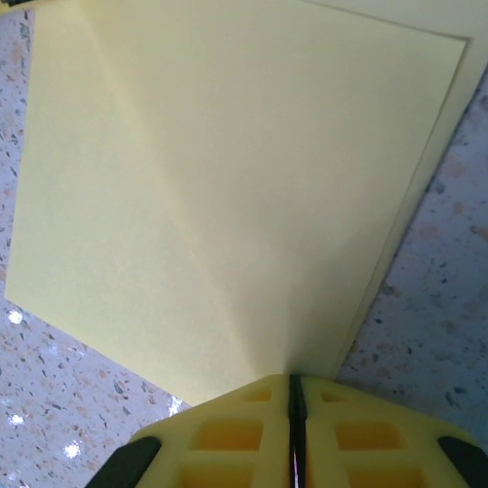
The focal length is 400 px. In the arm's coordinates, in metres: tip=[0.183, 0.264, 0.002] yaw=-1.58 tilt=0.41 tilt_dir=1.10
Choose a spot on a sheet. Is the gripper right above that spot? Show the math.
Sheet: pixel (239, 170)
Where the gripper would land: (298, 394)
Error right in the picture ≈ -0.011 m
Error up in the picture ≈ 0.051 m
Picture right, in the arm's axes = (cos(yaw), sin(yaw)) = (cos(-1.58), sin(-1.58)) = (-0.009, -1.000)
Picture up, in the arm's axes = (-sin(yaw), cos(yaw)) = (1.000, -0.009)
Move = error right × picture right + error up × picture up = -0.011 × (-0.009, -1.000) + 0.051 × (1.000, -0.009) = (0.051, 0.011) m
Goal = tip + move = (0.183, 0.264) + (0.051, 0.011) = (0.234, 0.275) m
Distance to move = √(0.051² + 0.011²) = 0.052 m
Lined up (within 0.02 m)? 0.052 ≥ 0.02, so no
